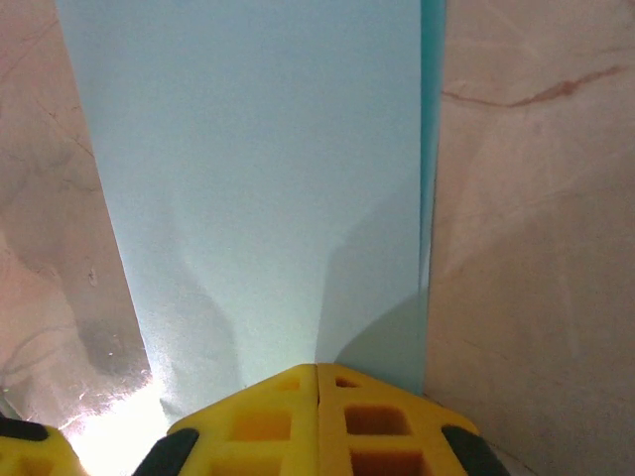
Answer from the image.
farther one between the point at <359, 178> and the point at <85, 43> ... the point at <85, 43>
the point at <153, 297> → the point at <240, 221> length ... 0.055 m
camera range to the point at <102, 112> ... 0.115 m
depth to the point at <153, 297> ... 0.128 m
